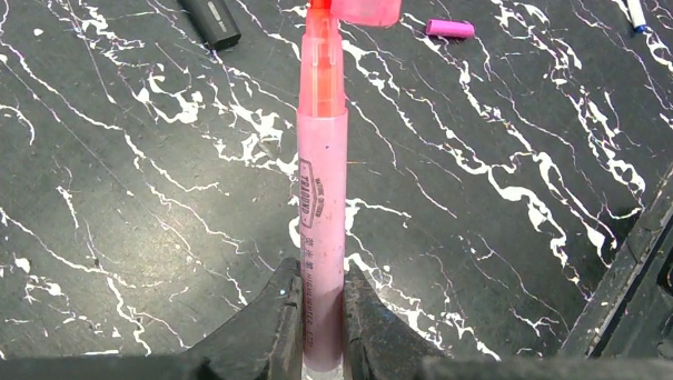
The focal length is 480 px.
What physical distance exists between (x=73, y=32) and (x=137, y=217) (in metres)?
0.128

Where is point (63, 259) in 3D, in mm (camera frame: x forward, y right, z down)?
(271, -157, 40)

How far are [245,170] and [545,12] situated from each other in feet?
1.082

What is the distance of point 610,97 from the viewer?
45.8cm

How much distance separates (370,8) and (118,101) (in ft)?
0.875

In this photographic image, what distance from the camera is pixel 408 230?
13.71 inches

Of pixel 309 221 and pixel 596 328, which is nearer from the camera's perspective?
pixel 309 221

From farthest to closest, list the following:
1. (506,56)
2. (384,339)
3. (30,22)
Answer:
(506,56)
(30,22)
(384,339)

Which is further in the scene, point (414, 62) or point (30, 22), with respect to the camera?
point (414, 62)

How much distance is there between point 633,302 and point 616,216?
0.246 feet

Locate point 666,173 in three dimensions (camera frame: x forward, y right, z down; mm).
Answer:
(454, 311, -15)

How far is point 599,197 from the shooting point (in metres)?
0.419

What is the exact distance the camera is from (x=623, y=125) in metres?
0.454

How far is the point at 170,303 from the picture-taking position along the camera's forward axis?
0.928ft

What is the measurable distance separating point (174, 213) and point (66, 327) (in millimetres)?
87

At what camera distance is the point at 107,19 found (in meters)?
0.320

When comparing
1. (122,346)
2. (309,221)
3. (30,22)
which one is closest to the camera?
(309,221)

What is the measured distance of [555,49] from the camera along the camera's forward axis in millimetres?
450

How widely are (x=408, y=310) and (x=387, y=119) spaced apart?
5.61 inches

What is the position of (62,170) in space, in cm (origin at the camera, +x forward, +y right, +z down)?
(28.4, -16.3, -1.2)

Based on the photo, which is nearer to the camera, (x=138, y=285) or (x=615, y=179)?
(x=138, y=285)

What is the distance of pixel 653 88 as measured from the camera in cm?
48.2

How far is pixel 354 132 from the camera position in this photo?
1.170ft
